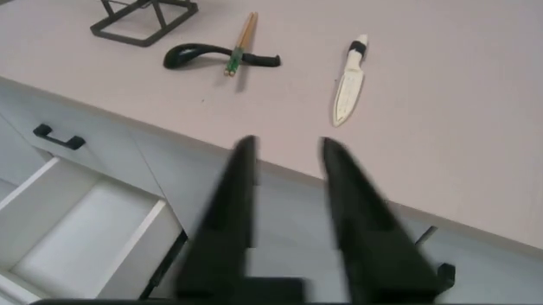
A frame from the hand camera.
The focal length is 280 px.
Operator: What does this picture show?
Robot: A gripper hovers in front of a pale countertop holding a knife, a dark spoon, chopsticks and a black metal stand, with an open white drawer below.
Operator: what is distance of the spot at pixel 463,171 to the camera
Robot: 29.8 cm
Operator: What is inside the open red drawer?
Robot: The drawer is white, and it looks empty.
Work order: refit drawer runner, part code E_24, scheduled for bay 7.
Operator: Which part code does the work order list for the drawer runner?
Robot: The part code listed is E_24.
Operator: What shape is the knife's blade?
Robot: It is long and narrow, tapering towards a tip.
